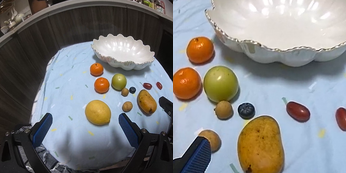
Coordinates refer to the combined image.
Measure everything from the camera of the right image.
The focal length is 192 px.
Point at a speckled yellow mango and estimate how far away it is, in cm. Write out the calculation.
Location: (261, 148)
Endpoints: (237, 154), (283, 146)
Apparent size = sqrt((283 - 237)^2 + (154 - 146)^2) = 47 px
Physical size: about 4.8 cm
Distance = focal length * physical size / apparent size = 192 * 4.8 / 47 = 19.6 cm
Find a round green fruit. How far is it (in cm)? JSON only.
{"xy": [220, 84], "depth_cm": 23.4}
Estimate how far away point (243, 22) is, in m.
0.372
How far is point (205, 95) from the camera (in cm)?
26.1
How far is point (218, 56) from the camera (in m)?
0.315
